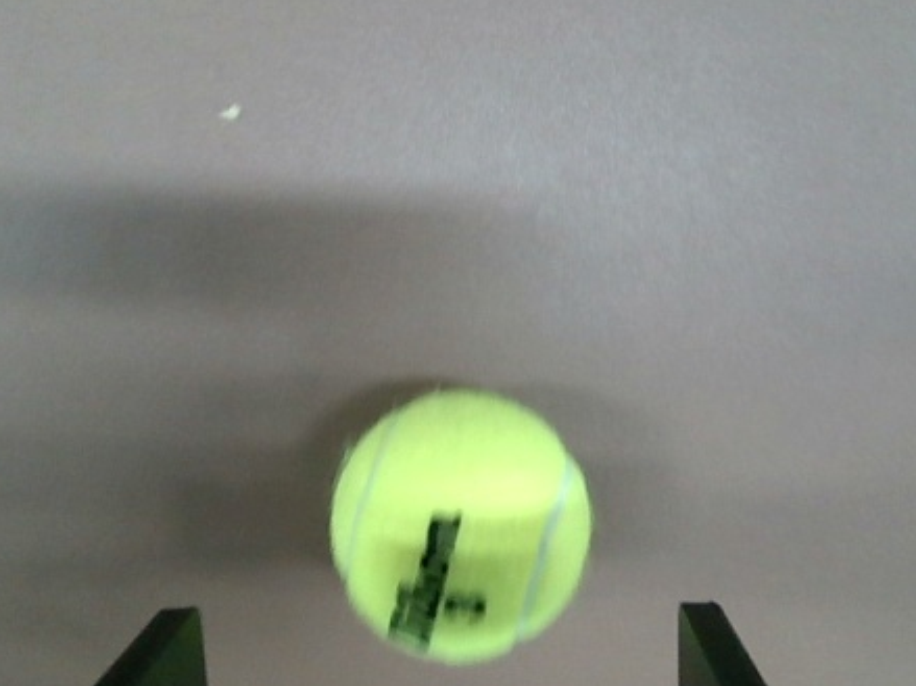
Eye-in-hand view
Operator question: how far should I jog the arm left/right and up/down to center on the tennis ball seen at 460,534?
right 0.3 cm, up 0.8 cm

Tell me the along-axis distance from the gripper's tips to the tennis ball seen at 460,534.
2.7 cm

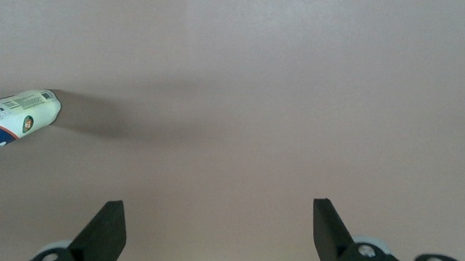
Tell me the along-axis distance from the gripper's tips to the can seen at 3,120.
29.8 cm

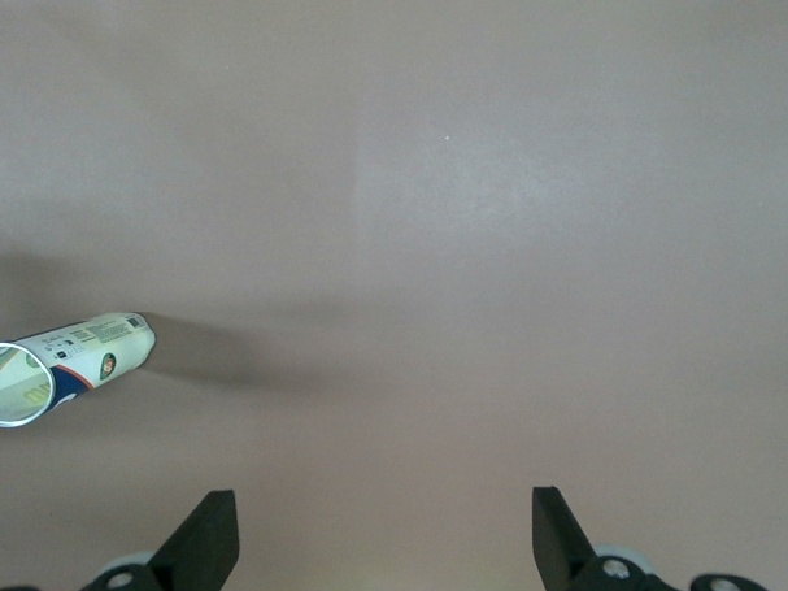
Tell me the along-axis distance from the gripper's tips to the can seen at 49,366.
26.6 cm

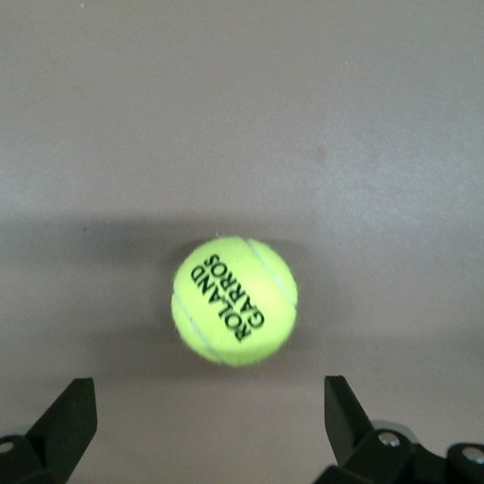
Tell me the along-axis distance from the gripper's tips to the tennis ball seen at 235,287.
2.8 cm

